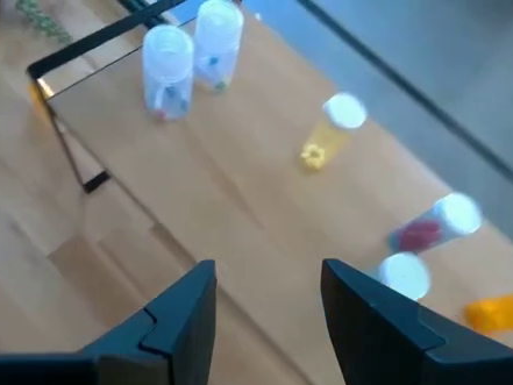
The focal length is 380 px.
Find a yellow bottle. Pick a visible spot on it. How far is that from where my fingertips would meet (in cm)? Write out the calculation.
Where the fingertips would meet: at (275, 274), depth: about 10.9 cm
Yellow bottle: at (343, 111), depth: about 24.1 cm
Ahead = object depth - fingertip depth = 24.1 - 10.9 = 13.2 cm
Right of the fingertips: about 5.7 cm
Down from the fingertips: about -8.2 cm
Straight-line distance = sqrt(ahead^2 + right^2 + down^2) = sqrt(13.2^2 + 5.7^2 + (-8.2)^2) = 16.6 cm
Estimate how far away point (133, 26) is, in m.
0.280
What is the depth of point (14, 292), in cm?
35.6
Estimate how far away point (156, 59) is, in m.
0.235
